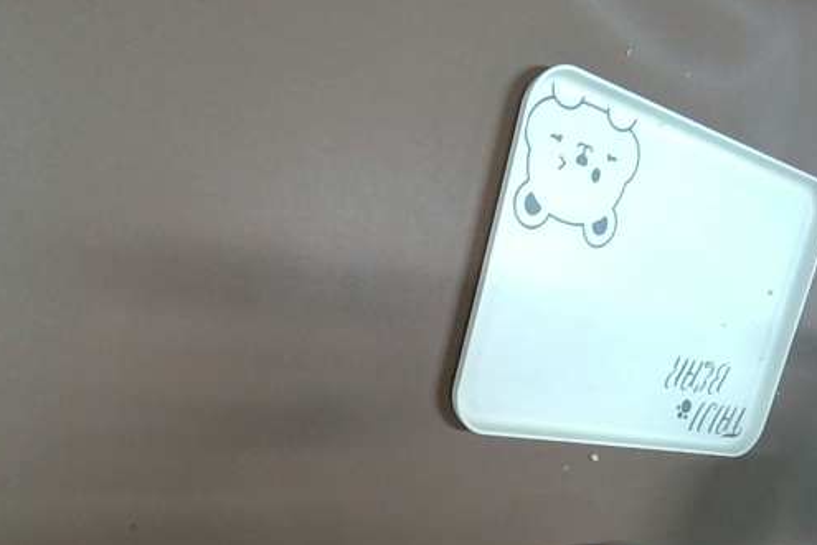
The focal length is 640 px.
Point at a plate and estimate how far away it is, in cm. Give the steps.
Position in the image: (656, 246)
Edge pixels: (607, 443), (686, 119)
Span in the image = sqrt((686 - 607)**2 + (443 - 119)**2) = 333 px
Actual span ~ 26.8 cm
Depth = focal length * actual span / span in the image = 640 * 26.8 / 333 = 51.5 cm
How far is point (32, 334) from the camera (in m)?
0.345
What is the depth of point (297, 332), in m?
0.409
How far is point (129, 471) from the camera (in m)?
0.384
